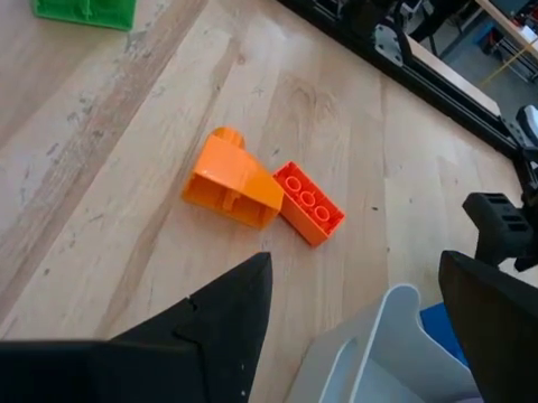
[INFO] the red brick located at (308, 202) side relative to gripper (left/right): Left
[INFO] side offset the orange brick located at (232, 186): Left by 7 cm
[INFO] the red brick located at (308, 202) z distance from camera: 29 cm
[INFO] fingertips to the orange brick located at (232, 186) along approach axis: 13 cm
